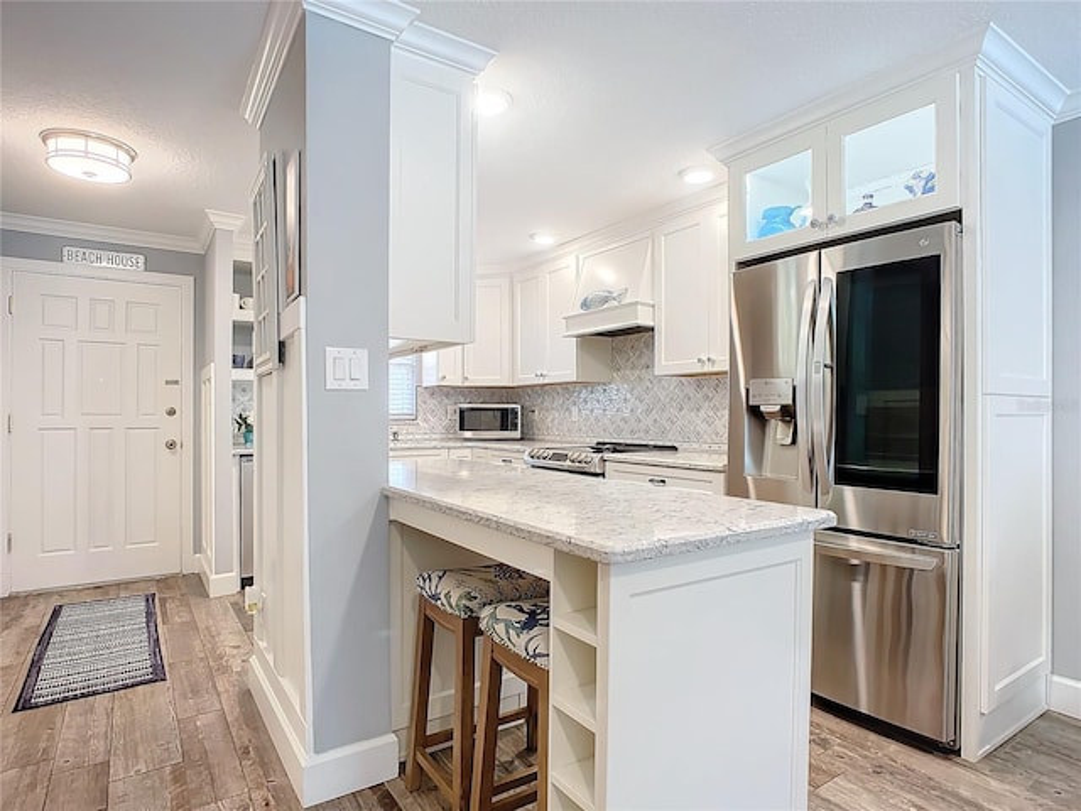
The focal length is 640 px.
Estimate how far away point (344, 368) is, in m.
1.879
